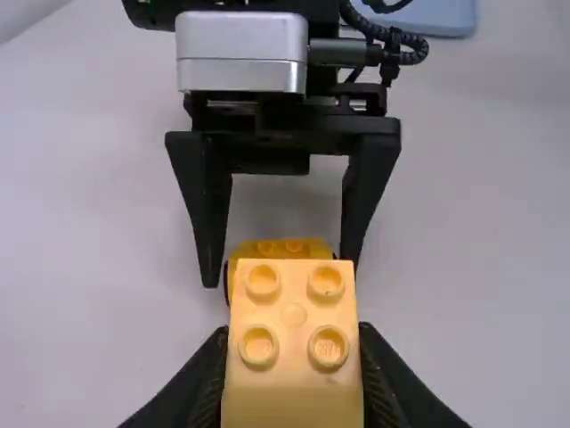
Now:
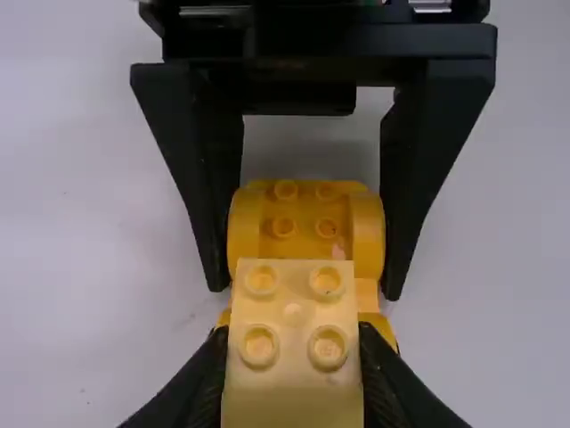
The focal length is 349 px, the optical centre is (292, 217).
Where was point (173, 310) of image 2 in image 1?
[210, 330]
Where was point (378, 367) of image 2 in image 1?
on the gripper
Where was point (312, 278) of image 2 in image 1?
moved
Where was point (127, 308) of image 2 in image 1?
[179, 323]
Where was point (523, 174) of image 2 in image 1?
[497, 272]
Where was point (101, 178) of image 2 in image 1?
[177, 226]
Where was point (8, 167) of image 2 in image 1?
[117, 208]
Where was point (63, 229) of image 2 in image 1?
[145, 259]
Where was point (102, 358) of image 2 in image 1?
[157, 355]
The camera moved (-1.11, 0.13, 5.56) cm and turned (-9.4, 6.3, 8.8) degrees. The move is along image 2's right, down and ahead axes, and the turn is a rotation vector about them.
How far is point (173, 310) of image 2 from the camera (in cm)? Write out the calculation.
Same point in image 1: (210, 330)
Lens distortion: small
With the camera's turn undone = (210, 330) rotated by (9.4, -6.3, -8.8) degrees = (187, 286)
Disparity in y = 286 - 310 = -24 px
Pixels from centre = 286 - 217 = 69 px
Depth = (focal length × move down - pixels from centre × move ahead) / disparity = (349 × 0.13 - 69 × 5.56) / (-24) = (45.37 - 383.64) / (-24) = -338.27 / (-24) = 14.1 cm
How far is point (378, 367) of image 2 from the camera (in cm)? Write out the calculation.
Same point in image 1: it moves with the camera, so can't triangulate
Estimated depth ≈ 6.8 cm
